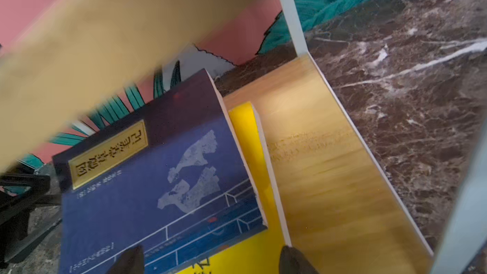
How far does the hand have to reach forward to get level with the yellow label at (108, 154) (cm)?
13.7 centimetres

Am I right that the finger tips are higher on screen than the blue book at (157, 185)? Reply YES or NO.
NO

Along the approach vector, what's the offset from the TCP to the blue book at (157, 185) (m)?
0.087 metres

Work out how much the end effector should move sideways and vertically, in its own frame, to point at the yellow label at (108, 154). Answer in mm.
left: 98 millimetres; down: 43 millimetres

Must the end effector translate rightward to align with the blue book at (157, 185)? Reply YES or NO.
NO

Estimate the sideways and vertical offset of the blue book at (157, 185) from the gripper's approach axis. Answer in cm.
left: 3.9 centimetres; down: 3.7 centimetres

